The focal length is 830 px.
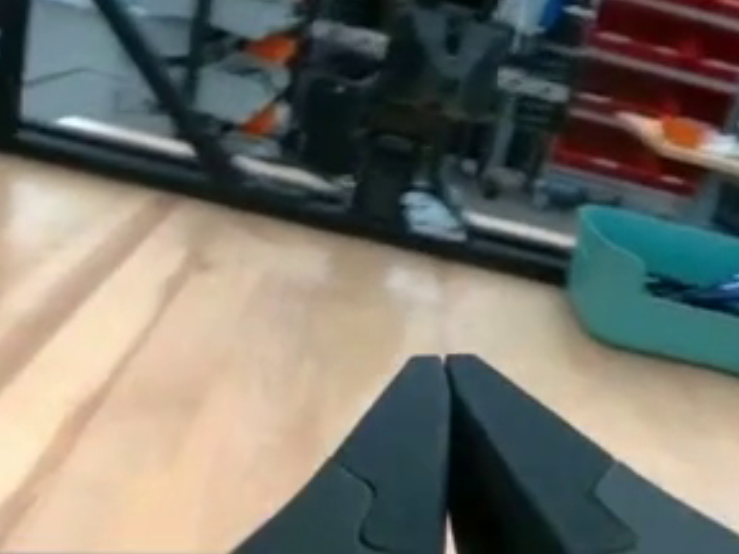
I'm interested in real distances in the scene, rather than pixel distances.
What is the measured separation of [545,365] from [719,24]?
329.8 centimetres

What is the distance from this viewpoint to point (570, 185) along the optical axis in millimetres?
3415

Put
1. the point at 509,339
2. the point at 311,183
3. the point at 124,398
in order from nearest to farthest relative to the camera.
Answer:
the point at 124,398, the point at 509,339, the point at 311,183

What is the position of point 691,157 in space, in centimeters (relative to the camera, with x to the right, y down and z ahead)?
(84.3, -31.4, 219.2)

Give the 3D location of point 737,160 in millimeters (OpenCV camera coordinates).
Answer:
(974, -310, 2213)

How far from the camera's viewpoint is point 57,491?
1.162ft

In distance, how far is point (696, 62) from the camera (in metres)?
3.415

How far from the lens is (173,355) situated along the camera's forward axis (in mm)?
484

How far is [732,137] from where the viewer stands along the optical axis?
8.020 feet

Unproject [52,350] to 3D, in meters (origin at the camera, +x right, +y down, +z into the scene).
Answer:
(-0.173, 0.040, 0.456)

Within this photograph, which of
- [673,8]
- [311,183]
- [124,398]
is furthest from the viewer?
[673,8]

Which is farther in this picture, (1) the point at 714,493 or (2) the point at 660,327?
(2) the point at 660,327

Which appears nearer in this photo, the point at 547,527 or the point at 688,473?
the point at 547,527

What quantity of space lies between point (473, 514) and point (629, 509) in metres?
0.023

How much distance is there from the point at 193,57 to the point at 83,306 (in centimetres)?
205.9

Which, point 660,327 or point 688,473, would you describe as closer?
point 688,473

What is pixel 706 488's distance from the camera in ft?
1.595

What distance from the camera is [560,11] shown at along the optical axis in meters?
3.473

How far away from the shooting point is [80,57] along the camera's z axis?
3.644m

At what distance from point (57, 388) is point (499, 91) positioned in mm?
313

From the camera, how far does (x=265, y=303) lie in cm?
57.9

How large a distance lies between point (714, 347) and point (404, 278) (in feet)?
0.801

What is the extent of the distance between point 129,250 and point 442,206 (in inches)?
12.18
